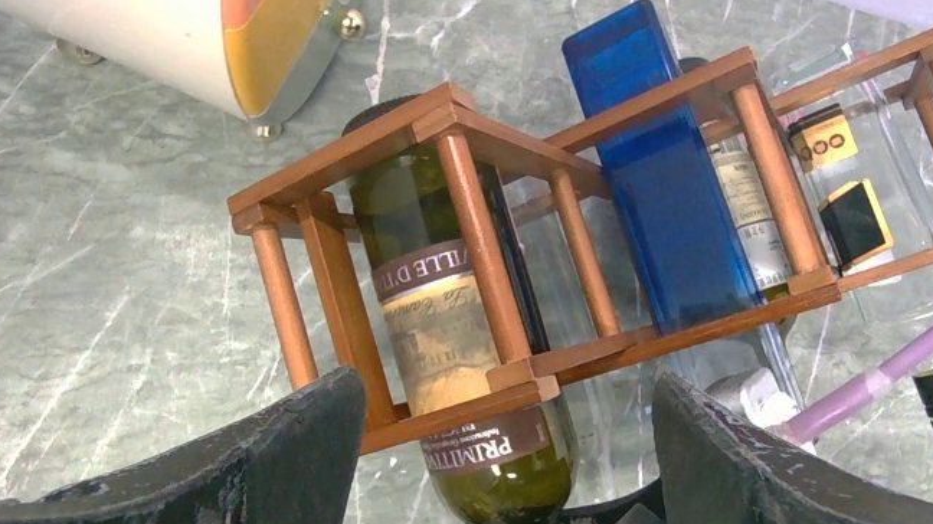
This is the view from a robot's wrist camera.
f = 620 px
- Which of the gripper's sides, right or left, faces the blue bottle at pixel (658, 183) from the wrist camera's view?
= right
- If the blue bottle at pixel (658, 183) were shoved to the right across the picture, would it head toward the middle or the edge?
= the edge
